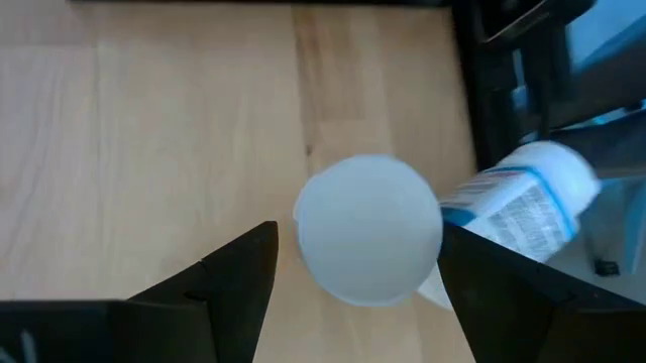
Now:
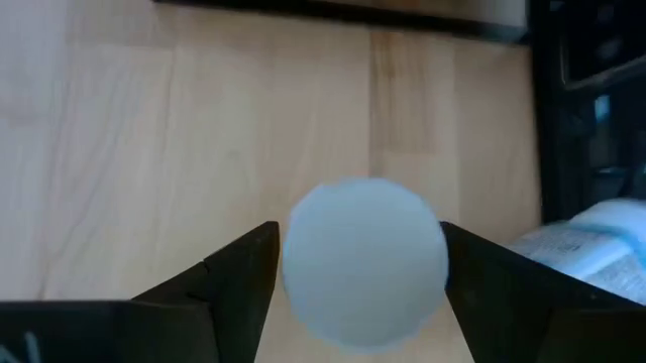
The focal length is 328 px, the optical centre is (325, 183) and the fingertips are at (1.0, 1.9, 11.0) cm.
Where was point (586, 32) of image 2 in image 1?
out of view
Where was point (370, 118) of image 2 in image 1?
[300, 92]
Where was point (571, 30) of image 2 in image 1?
out of view
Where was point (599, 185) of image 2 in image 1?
[523, 131]
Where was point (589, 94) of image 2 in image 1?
[503, 46]
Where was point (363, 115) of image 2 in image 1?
[293, 90]
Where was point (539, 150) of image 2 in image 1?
[468, 102]
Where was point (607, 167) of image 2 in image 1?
[527, 114]
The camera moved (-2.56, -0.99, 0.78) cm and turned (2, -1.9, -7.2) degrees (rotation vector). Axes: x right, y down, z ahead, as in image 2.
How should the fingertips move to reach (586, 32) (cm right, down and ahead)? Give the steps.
Match in image 1: out of view, so can't triangulate
Depth by eye ≈ 15.6 cm
Right of the camera ≈ 12.6 cm
Down from the camera ≈ -7.3 cm
From the fingertips = (right, down, depth) − fingertips = (12.6, -7.3, 15.6) − (1.0, 1.9, 11.0) = (11.6, -9.2, 4.6) cm
Between the fingers? no
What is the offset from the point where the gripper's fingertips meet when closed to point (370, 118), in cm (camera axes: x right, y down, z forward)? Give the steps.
Match in image 1: (300, 92)
Lens distortion: small
With the camera's turn undone = (300, 92) rotated by (-2, 1.9, 7.2) degrees = (322, 103)
Disparity in x = 322 − 370 = -48 px
Pixels from centre = 322 − 325 = -3 px
Depth = (focal length × move right − pixels from centre × move ahead) / disparity = (328 × (-2.56) − (-3) × 0.78) / (-48) = (-839.68 − (-2.34)) / (-48) = -837.34 / (-48) = 17.4 cm
Right of the camera = (x − centre x) × depth / focal length = (370 − 325) × 17.4 / 328 = 2.4 cm
Down from the camera = (y − centre y) × depth / focal length = (118 − 183) × 17.4 / 328 = -3.4 cm
From the fingertips = (right, down, depth) − fingertips = (2.4, -3.4, 17.4) − (1.0, 1.9, 11.0) = (1.4, -5.3, 6.4) cm
Between the fingers? no
